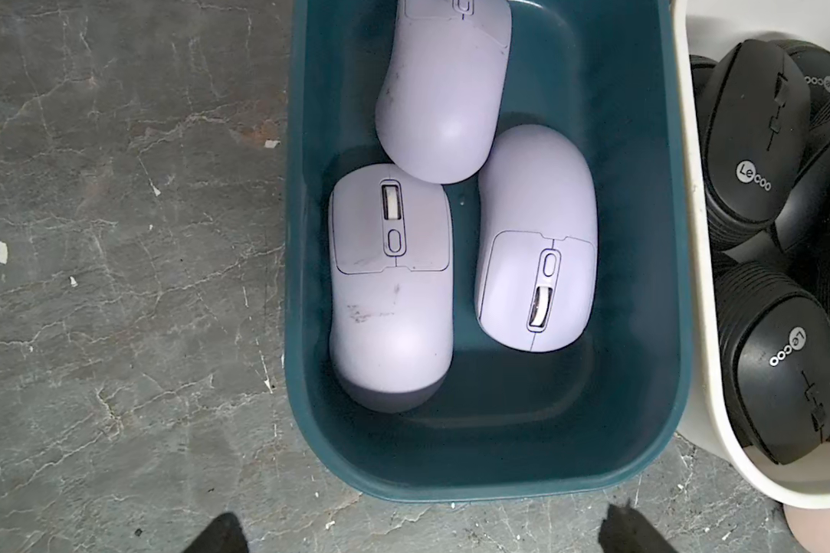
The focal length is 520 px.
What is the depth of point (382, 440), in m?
0.24
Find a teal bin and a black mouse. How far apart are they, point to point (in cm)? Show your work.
Teal bin: pixel (564, 420), depth ≈ 25.6 cm
Black mouse: pixel (753, 97), depth ≈ 24.3 cm
Gap in the image plane ≈ 16.9 cm
Depth gap = 25.6 - 24.3 = 1.3 cm
Total distance = √(gap in the image plane² + depth gap²) = √(16.9² + 1.3²) = 16.9 cm
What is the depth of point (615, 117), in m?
0.26
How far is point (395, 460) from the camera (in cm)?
21.5
